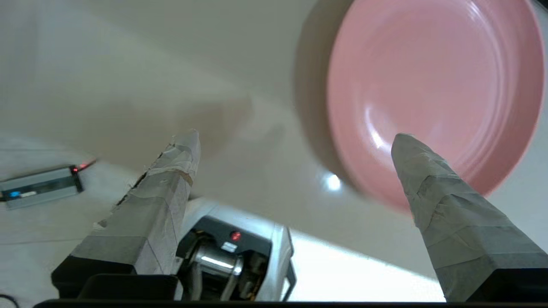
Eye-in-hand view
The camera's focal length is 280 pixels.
- estimated depth of the plate at (432, 86): 23.5 cm
- the surface at (129, 118) z distance from camera: 17.7 cm
- farther object (the surface at (392, 226) | the surface at (330, 68)): the surface at (392, 226)
- measured depth of the surface at (247, 95): 19.5 cm
- camera depth of the surface at (516, 152): 23.4 cm
- farther of the surface at (135, 89) and the surface at (431, 81): the surface at (431, 81)
- the surface at (129, 118)–the plate at (432, 86) distance: 23.7 cm
